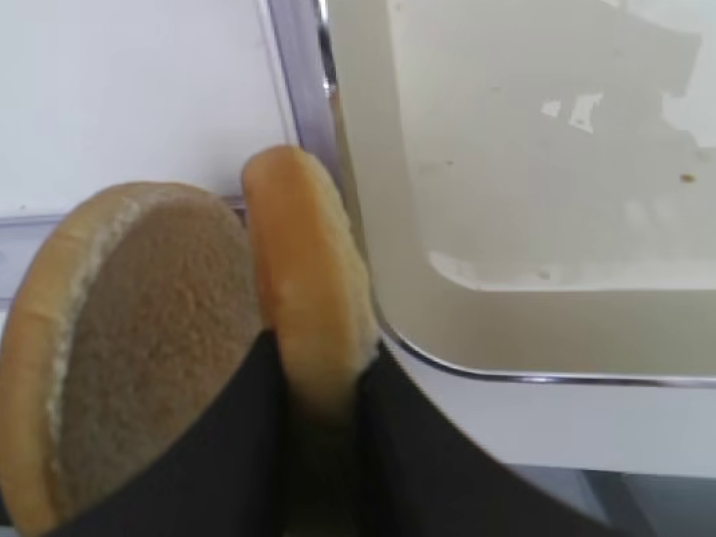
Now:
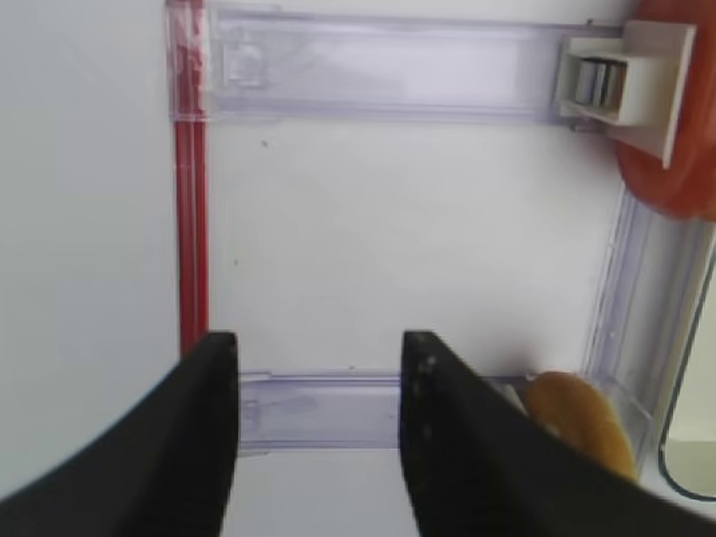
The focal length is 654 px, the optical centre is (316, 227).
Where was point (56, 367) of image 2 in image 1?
out of view
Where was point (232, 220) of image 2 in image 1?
out of view
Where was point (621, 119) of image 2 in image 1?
out of view
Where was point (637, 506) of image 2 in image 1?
on the gripper
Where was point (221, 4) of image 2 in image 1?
out of view
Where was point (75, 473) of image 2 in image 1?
on the gripper
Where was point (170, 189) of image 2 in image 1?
out of view
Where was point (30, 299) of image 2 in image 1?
out of view
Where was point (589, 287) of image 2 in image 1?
[250, 56]
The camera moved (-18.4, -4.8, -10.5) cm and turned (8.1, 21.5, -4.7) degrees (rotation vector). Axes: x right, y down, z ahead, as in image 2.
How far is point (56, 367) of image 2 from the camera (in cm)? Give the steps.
Match in image 1: out of view, so can't triangulate
Depth by eye ≈ 26.1 cm
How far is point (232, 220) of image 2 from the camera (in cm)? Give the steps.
Match in image 1: out of view, so can't triangulate
Depth by eye ≈ 24.3 cm
